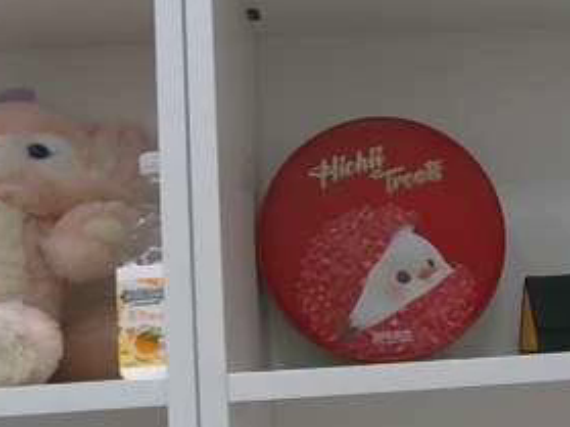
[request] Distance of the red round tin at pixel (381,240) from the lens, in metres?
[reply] 0.687 m
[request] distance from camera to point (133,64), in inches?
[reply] 32.1 in
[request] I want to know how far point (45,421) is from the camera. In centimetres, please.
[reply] 76.2 cm
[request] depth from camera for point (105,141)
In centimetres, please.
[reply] 74.3 cm
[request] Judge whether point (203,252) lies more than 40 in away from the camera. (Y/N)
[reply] N
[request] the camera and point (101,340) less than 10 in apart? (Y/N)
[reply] N
